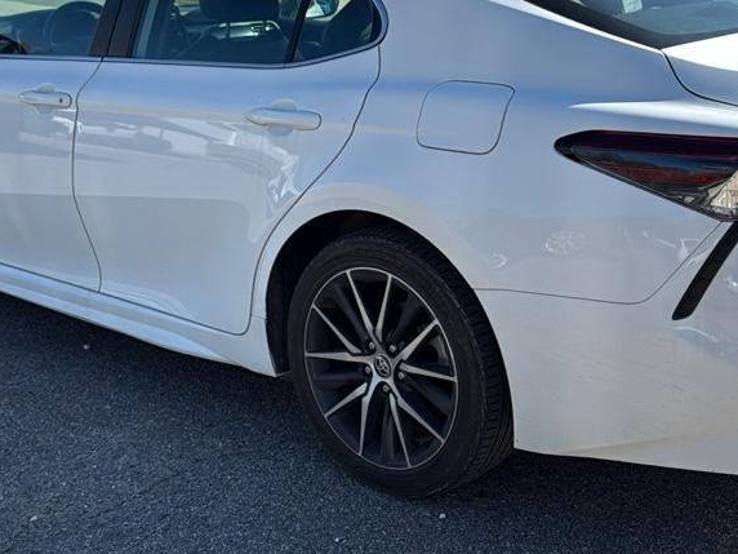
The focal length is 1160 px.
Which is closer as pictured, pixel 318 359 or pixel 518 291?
pixel 518 291

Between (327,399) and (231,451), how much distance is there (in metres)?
0.41

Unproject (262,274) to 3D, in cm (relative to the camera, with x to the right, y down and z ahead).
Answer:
(-31, -1, 345)

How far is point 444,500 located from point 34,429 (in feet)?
4.57

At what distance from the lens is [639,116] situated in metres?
2.65

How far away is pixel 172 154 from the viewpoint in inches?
141

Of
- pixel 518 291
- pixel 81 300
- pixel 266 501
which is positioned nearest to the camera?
pixel 518 291

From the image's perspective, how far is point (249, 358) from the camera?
3596 millimetres

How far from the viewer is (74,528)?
10.6 ft

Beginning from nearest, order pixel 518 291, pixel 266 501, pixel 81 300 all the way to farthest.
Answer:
pixel 518 291, pixel 266 501, pixel 81 300

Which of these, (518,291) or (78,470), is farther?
(78,470)

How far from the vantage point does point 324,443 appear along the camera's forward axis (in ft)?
11.5

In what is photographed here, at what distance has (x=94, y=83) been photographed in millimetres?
3835

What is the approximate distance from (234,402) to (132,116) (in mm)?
1036

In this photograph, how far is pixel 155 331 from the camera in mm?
3835

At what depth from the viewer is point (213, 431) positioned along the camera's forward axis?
3799 millimetres

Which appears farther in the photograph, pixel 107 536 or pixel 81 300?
pixel 81 300

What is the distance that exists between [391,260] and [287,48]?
779 mm

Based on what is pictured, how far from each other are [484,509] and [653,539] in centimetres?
47

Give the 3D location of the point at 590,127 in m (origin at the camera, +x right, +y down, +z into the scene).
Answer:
(0.52, -0.35, 2.69)

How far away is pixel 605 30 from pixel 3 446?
225 centimetres

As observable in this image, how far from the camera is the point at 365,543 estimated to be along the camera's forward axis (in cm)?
315

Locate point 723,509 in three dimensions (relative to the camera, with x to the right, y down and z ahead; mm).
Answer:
(1000, 654, 3291)
